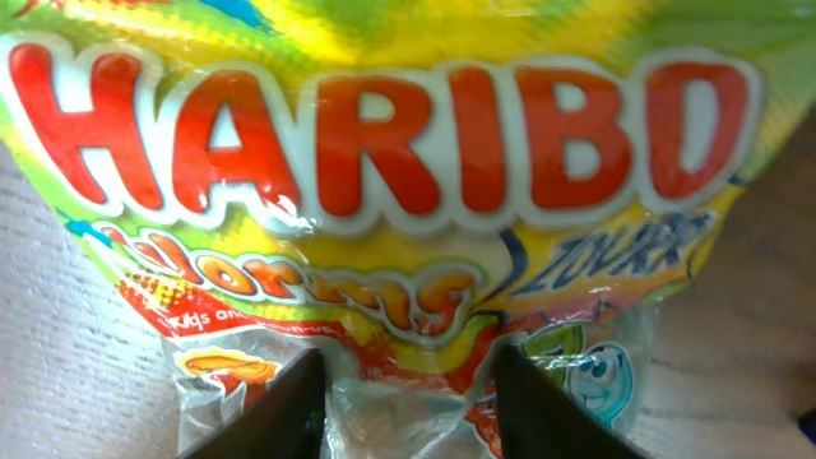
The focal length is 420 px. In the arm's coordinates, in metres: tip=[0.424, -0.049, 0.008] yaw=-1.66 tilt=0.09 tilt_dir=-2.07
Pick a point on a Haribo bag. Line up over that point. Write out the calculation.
Haribo bag: pixel (392, 182)
Spot straight below the gripper: (403, 379)
Error right in the picture ~ -0.003 m
Error up in the picture ~ 0.054 m
Picture right, in the arm's axes = (cos(yaw), sin(yaw)) = (cos(-1.66), sin(-1.66)) = (-0.089, -0.996)
Picture up, in the arm's axes = (-sin(yaw), cos(yaw)) = (0.996, -0.089)
Move = error right * picture right + error up * picture up = -0.003 * (-0.089, -0.996) + 0.054 * (0.996, -0.089) = (0.054, -0.002) m
Goal = tip + move = (0.424, -0.049) + (0.054, -0.002) = (0.478, -0.051) m
Length of the move = sqrt(0.054**2 + (-0.002)**2) = 0.054 m
Lined up to begin with (within 0.02 m)? 0.054 >= 0.02, so no
